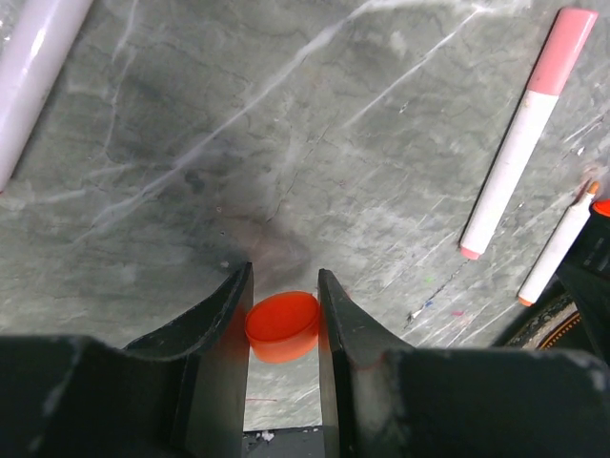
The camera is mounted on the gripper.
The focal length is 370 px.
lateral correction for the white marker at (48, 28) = left
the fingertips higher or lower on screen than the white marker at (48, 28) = lower
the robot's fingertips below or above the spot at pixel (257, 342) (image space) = above
